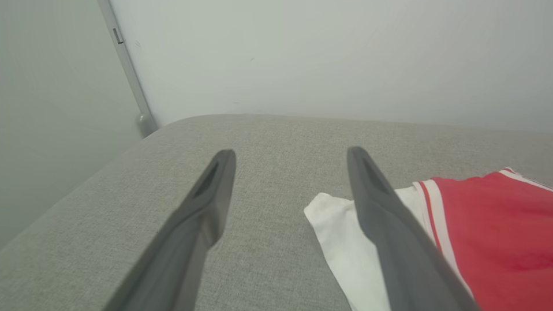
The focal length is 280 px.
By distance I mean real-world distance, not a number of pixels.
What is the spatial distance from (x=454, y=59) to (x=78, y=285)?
2.012 feet

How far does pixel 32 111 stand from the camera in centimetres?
55.2

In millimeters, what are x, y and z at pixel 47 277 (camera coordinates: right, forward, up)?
(-195, 257, -104)

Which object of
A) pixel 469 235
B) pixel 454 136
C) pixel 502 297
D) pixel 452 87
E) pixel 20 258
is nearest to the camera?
pixel 502 297

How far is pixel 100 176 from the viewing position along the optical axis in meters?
0.39

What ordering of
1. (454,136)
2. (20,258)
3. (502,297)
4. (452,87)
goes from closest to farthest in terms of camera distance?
1. (502,297)
2. (20,258)
3. (454,136)
4. (452,87)

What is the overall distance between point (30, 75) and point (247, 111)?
0.42 meters

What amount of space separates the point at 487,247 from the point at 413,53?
41.4 centimetres

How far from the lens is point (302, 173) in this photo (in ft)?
1.04

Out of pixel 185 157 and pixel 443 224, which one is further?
pixel 185 157

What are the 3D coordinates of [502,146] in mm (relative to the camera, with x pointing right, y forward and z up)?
(278, 318, 10)

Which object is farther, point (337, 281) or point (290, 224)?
point (290, 224)

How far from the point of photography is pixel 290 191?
11.62 inches

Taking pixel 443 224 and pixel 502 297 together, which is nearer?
pixel 502 297

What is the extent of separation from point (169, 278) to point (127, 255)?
228mm

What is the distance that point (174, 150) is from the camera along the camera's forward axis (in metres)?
0.41

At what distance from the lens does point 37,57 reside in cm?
54.8

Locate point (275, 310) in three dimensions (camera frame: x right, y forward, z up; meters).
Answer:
(-0.001, 0.200, -0.106)

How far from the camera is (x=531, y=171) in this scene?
0.27m

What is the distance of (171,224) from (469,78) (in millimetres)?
590

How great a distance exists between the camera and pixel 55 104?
0.59 m

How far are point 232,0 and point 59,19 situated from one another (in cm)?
34.8

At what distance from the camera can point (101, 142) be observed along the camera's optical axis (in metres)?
0.70
